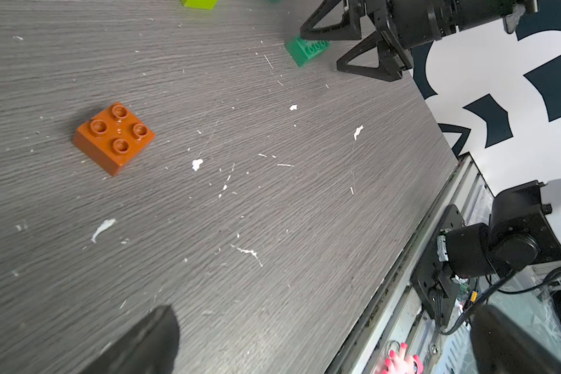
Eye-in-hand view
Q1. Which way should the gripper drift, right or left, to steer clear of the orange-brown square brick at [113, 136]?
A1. right

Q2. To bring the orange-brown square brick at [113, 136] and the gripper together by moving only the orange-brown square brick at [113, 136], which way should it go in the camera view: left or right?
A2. right

